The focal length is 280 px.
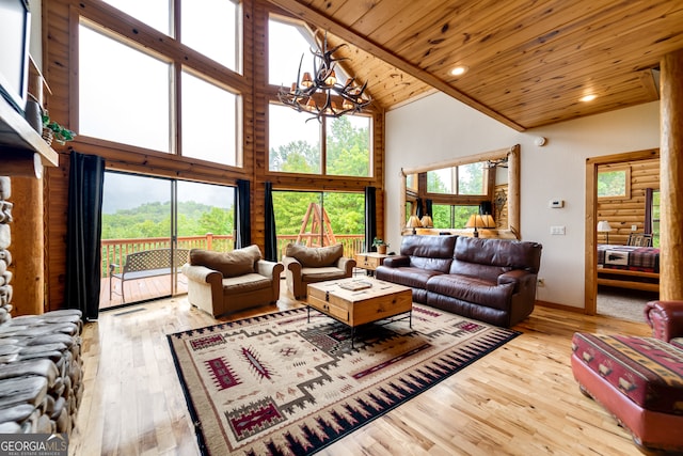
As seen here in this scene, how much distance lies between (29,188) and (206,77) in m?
3.25

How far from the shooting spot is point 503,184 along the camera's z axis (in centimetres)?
469

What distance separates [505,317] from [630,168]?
6224 millimetres

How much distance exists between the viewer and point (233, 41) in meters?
5.36

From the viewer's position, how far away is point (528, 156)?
13.9 ft

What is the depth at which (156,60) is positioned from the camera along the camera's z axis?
14.1ft

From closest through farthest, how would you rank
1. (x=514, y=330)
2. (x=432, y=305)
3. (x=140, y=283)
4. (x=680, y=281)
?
1. (x=680, y=281)
2. (x=514, y=330)
3. (x=432, y=305)
4. (x=140, y=283)

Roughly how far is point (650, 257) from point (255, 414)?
20.0ft

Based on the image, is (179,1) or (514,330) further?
(179,1)

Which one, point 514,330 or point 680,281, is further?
point 514,330

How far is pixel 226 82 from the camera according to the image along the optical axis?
5.09m

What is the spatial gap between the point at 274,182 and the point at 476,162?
381 centimetres

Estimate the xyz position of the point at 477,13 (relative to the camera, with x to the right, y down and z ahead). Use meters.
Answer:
(0.88, -1.38, 1.79)

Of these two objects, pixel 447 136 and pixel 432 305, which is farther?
pixel 447 136

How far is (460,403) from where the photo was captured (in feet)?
6.11

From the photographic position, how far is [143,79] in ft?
13.7

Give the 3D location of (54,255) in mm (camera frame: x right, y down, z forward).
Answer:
(-3425, 332, 3320)

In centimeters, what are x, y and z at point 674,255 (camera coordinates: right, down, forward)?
(277, 23, 231)

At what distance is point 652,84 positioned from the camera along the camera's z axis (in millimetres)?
2807

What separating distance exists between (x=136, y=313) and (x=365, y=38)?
4.12m

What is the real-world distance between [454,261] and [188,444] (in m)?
3.89

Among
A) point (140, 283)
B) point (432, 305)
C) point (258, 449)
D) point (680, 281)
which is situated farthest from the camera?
point (140, 283)

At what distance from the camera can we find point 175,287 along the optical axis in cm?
442
